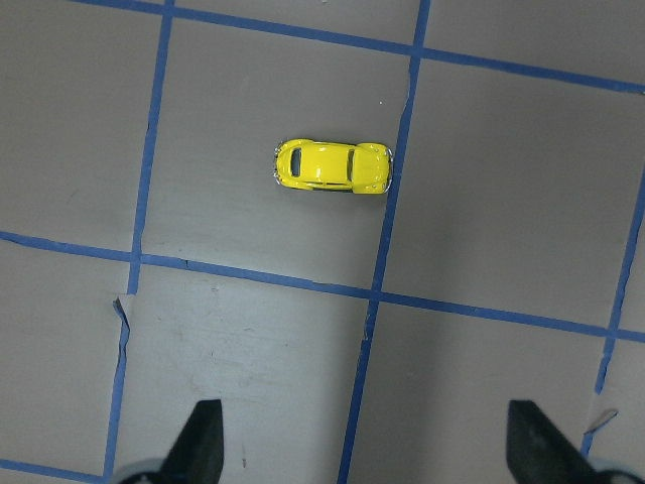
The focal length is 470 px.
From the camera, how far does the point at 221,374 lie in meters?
0.477

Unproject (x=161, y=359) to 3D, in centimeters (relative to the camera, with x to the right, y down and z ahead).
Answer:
(-16.6, 11.8, 47.6)

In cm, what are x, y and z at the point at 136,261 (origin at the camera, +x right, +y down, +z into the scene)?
(-18.8, 1.8, 46.7)

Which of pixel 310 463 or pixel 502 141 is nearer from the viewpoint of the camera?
pixel 502 141

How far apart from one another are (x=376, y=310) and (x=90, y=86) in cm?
35.5

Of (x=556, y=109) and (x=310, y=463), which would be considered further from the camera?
(x=310, y=463)

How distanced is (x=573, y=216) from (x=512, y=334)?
0.431 ft

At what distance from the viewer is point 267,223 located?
463 millimetres

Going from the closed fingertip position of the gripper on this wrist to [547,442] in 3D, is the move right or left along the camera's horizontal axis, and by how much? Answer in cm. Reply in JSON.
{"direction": "right", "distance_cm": 4.4}

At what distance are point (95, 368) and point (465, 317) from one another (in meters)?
0.379

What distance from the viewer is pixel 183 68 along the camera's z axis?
45.0cm

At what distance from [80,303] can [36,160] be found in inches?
5.76

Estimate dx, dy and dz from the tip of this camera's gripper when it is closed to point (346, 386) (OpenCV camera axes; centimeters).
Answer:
(0.9, 8.8, 31.7)

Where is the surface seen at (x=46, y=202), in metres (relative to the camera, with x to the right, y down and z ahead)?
(-0.276, -0.041, 0.462)

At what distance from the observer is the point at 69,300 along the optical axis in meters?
0.471

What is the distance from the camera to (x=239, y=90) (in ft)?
1.483

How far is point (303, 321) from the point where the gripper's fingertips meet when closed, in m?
0.314

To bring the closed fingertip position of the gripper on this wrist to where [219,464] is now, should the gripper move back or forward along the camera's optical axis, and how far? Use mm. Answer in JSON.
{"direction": "back", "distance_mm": 19}

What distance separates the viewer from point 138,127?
0.455m

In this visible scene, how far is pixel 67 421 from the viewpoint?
482mm

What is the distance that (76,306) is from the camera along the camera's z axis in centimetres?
47.1

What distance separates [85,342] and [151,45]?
0.989 ft

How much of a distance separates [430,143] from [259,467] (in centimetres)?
37.3

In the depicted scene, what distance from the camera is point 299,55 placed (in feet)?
1.473
